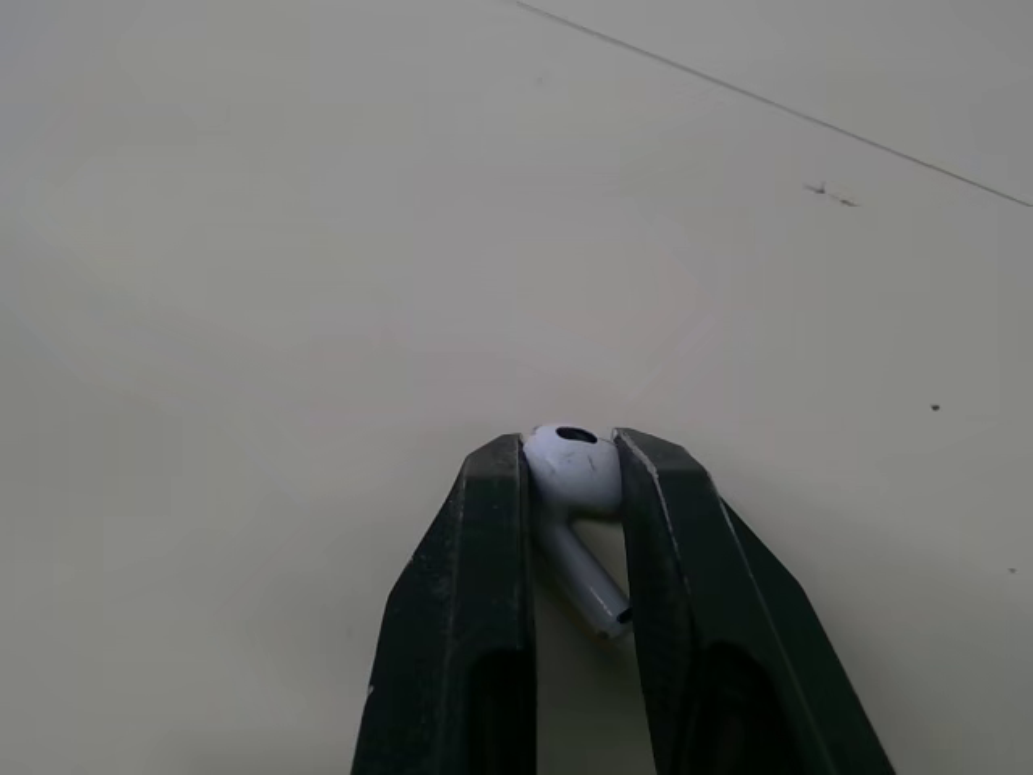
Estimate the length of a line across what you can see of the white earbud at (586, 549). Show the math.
Actual size ≈ 3.0 cm
Endpoints: (566, 426), (600, 634)
Size in the image = sqrt((600 - 566)^2 + (634 - 426)^2) = 211 px
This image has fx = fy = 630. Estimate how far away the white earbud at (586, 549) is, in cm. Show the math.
Depth = focal length * actual size / size in the image = 630 * 3.0 / 211 = 9.0 cm
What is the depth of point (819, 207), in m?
0.141
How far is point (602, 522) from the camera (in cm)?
9.4
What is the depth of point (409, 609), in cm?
6.4
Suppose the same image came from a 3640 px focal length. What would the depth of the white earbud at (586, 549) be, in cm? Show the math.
Depth = focal length * actual size / size in the image = 3640 * 3.0 / 211 = 51.8 cm
